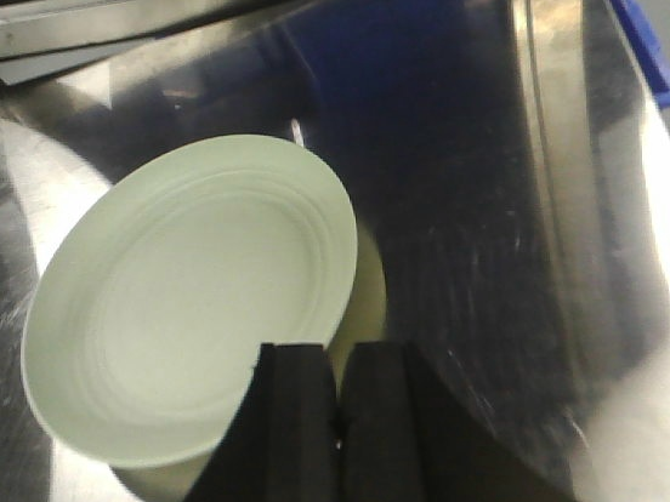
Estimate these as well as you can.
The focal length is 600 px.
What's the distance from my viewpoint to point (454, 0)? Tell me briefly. Looks like 478 mm.
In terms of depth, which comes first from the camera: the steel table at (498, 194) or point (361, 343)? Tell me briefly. The nearer one is point (361, 343).
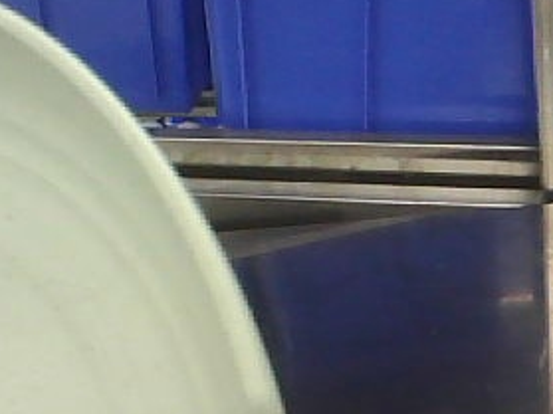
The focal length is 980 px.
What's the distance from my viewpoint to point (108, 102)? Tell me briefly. Looks like 141 mm.
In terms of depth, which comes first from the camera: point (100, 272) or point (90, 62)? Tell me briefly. The nearer one is point (100, 272).
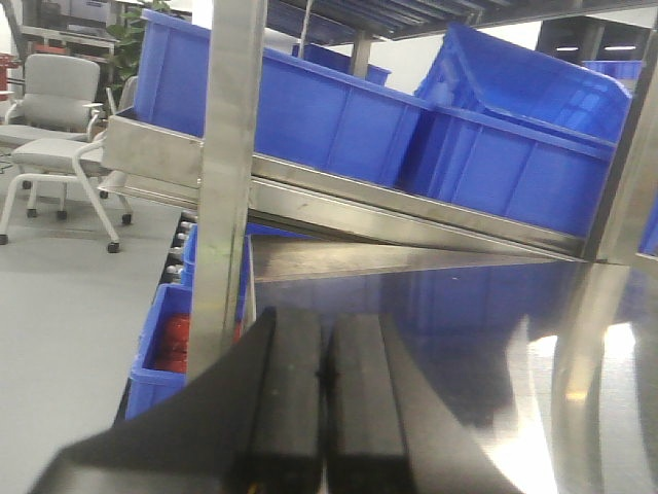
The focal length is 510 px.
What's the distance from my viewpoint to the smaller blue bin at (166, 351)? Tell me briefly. Looks like 1237 mm.
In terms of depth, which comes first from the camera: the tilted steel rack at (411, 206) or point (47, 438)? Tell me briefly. The nearer one is the tilted steel rack at (411, 206).
